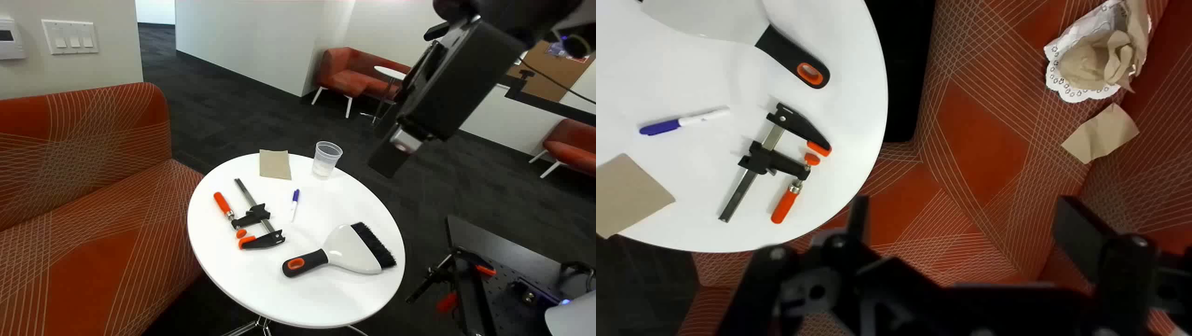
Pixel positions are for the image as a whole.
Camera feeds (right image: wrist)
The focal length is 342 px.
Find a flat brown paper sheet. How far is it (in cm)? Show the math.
Location: (631, 196)
Endpoints: (605, 161), (638, 221)
Size in the image = √((638 − 605)² + (221 − 161)²) = 68 px
True size ≈ 11.9 cm
Depth = focal length × true size / size in the image = 342 × 11.9 / 68 = 59.9 cm
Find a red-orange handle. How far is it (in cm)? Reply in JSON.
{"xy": [785, 206], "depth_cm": 60.9}
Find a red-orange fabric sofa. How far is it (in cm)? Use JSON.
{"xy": [1015, 163], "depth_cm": 99.0}
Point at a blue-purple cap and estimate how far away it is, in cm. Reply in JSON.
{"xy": [662, 128], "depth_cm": 51.4}
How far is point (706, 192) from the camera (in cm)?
58.8
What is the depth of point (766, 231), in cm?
65.2
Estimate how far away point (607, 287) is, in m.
1.68
